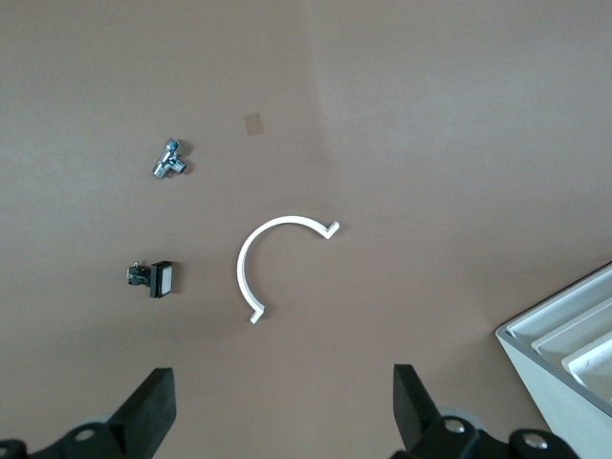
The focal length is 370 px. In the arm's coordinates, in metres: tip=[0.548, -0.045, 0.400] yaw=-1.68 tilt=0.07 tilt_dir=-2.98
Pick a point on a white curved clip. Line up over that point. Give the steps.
White curved clip: at (298, 220)
Spot straight below the gripper: (297, 234)
Offset right in the image ≈ 0.002 m
Offset up in the image ≈ 0.023 m
Image right, in the arm's axes = (cos(yaw), sin(yaw)) = (cos(-1.68), sin(-1.68)) = (-0.109, -0.994)
Image up, in the arm's axes = (-sin(yaw), cos(yaw)) = (0.994, -0.109)
Move = offset right × image right + offset up × image up = 0.002 × (-0.109, -0.994) + 0.023 × (0.994, -0.109) = (0.023, -0.004) m
New position = tip + move = (0.548, -0.045) + (0.023, -0.004) = (0.571, -0.049) m
Distance to move = √(0.023² + (-0.004)²) = 0.023 m
Lined up before moving (within 0.02 m)? 0.023 ≥ 0.02, so no
